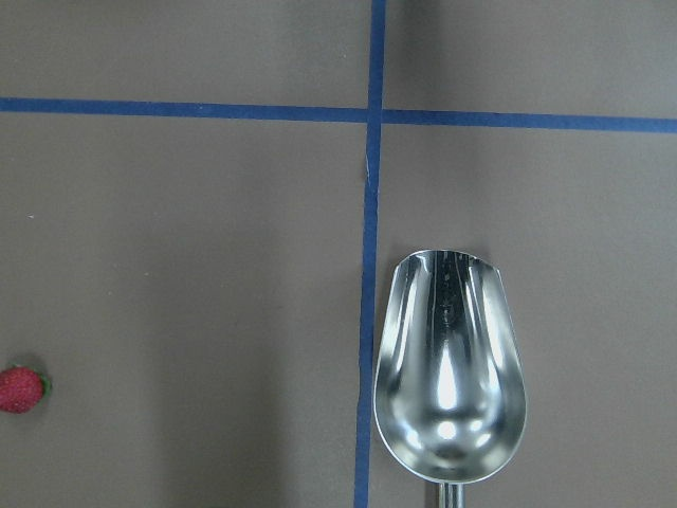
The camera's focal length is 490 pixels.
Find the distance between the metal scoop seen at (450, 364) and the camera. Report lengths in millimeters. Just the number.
336
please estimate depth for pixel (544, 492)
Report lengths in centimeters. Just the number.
35
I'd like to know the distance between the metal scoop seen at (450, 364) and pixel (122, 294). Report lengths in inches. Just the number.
9
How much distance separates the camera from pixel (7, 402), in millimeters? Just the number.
323
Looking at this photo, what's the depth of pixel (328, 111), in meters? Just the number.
0.35
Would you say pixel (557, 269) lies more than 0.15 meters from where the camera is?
Yes
